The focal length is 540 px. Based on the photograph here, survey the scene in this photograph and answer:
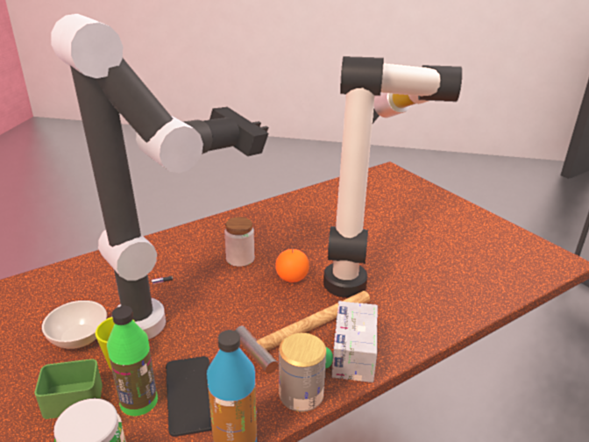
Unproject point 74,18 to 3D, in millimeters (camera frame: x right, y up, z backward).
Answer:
(-312, 287, -756)

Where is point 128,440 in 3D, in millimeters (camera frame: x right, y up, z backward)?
(-257, -340, -829)

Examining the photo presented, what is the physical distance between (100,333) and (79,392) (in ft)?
0.388

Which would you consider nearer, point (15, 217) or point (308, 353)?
point (308, 353)

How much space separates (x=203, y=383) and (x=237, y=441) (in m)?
0.159

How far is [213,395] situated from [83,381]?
0.308 meters

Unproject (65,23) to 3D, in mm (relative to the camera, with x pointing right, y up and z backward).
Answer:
(-326, 281, -758)

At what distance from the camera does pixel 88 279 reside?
3.873ft

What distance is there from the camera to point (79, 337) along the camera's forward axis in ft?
3.336

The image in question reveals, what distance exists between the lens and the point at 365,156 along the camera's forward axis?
1062 millimetres

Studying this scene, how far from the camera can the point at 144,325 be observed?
3.291 feet

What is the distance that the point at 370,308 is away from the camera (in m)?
1.008

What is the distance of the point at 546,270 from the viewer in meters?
1.240

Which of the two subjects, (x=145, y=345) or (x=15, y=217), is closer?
(x=145, y=345)

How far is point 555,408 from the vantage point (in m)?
1.706

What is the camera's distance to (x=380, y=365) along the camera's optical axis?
979mm

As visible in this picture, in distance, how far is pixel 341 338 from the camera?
3.072 ft

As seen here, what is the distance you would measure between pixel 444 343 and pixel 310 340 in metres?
0.304

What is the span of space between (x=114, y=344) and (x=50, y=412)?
17.9cm

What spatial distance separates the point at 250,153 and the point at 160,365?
41.2cm
